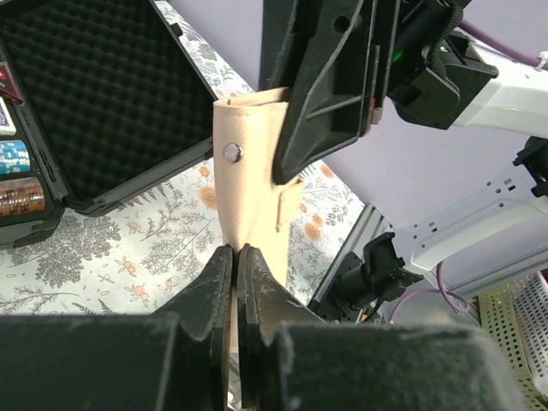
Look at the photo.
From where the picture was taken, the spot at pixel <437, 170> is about 82.6 cm away.
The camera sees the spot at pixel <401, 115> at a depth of 31.2 cm.
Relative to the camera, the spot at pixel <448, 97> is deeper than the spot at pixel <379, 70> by 7.2 cm.
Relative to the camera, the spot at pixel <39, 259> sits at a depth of 39.0 cm.
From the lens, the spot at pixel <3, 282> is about 35.7 cm away.
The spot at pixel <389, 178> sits 87.8 cm from the camera.
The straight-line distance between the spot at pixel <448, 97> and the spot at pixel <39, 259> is 43.1 cm.
